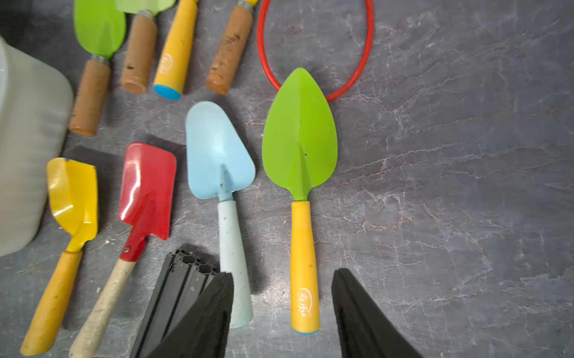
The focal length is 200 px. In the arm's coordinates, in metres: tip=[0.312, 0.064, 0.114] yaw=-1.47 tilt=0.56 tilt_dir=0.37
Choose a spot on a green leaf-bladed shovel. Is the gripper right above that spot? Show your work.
Green leaf-bladed shovel: at (300, 139)
Spot straight below the gripper: (300, 241)
Offset right in the picture ≈ -0.001 m
Offset up in the picture ≈ 0.089 m
Picture right, in the arm's axes = (cos(yaw), sin(yaw)) = (cos(-1.47), sin(-1.47)) = (0.101, -0.995)
Picture up, in the arm's axes = (-sin(yaw), cos(yaw)) = (0.995, 0.101)
Move = offset right × picture right + offset up × picture up = -0.001 × (0.101, -0.995) + 0.089 × (0.995, 0.101) = (0.088, 0.010) m
Goal = tip + move = (0.312, 0.064) + (0.088, 0.010) = (0.400, 0.074) m
Length of the move = √(0.088² + 0.010²) = 0.089 m
Lined up (within 0.02 m)? 0.089 ≥ 0.02, so no
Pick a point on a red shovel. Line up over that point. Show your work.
Red shovel: at (145, 189)
Spot straight below the gripper: (300, 241)
Offset right in the picture ≈ -0.178 m
Offset up in the picture ≈ 0.042 m
Picture right, in the arm's axes = (cos(yaw), sin(yaw)) = (cos(-1.47), sin(-1.47)) = (0.101, -0.995)
Picture up, in the arm's axes = (-sin(yaw), cos(yaw)) = (0.995, 0.101)
Move = offset right × picture right + offset up × picture up = -0.178 × (0.101, -0.995) + 0.042 × (0.995, 0.101) = (0.024, 0.181) m
Goal = tip + move = (0.312, 0.064) + (0.024, 0.181) = (0.336, 0.245) m
Length of the move = √(0.024² + 0.181²) = 0.183 m
Lined up before moving (within 0.02 m)? 0.183 ≥ 0.02, so no
